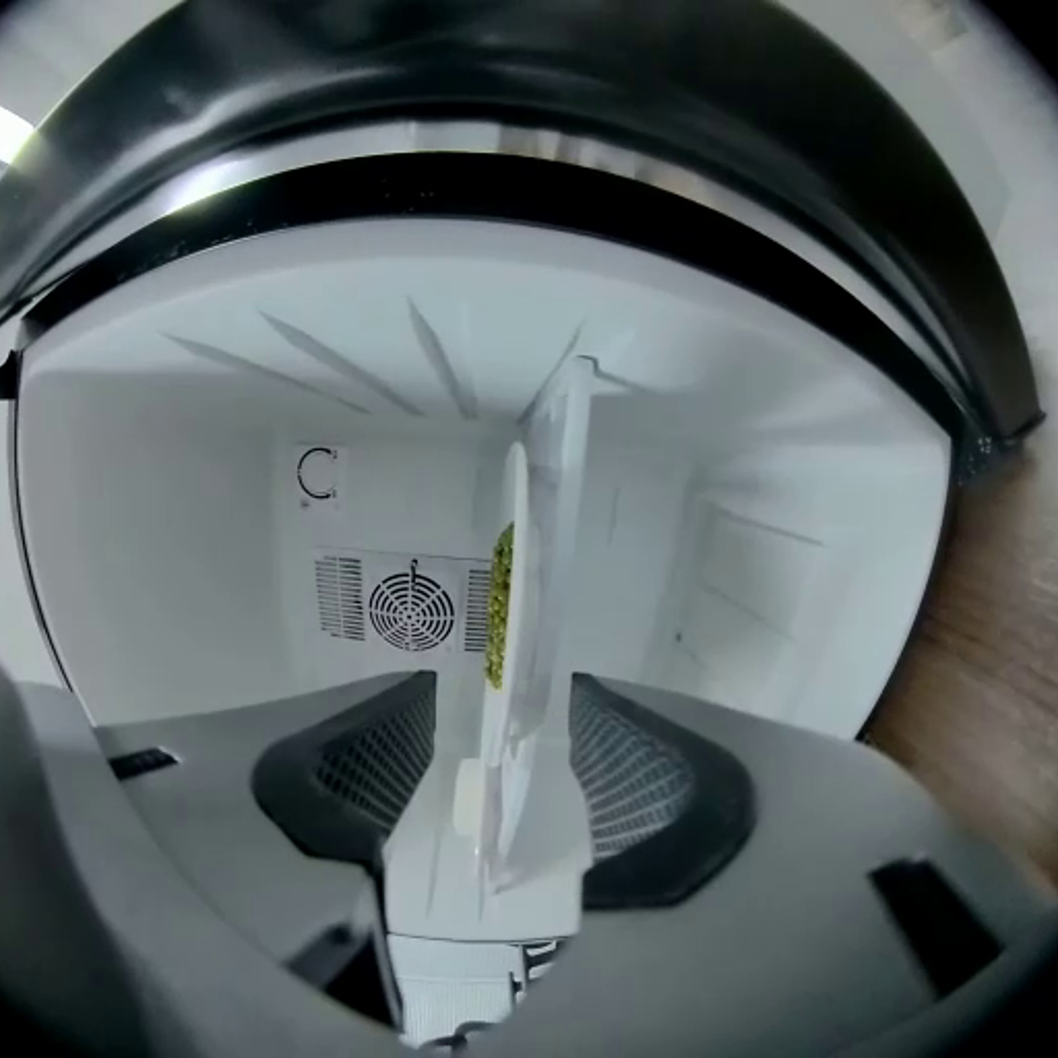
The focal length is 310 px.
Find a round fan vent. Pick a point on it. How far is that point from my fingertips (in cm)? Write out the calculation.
Where the fingertips would meet: at (480, 677), depth ≈ 10.7 cm
Round fan vent: at (412, 612), depth ≈ 28.0 cm
Ahead = object depth - fingertip depth = 28.0 - 10.7 = 17.3 cm
Right of the fingertips ≈ -7.4 cm
Down from the fingertips ≈ 2.3 cm
Total distance = √(ahead² + right² + down²) = √(17.3² + (-7.4)² + 2.3²) = 19.0 cm
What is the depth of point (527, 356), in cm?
9.6
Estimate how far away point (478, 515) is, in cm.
26.3
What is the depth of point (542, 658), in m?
0.12
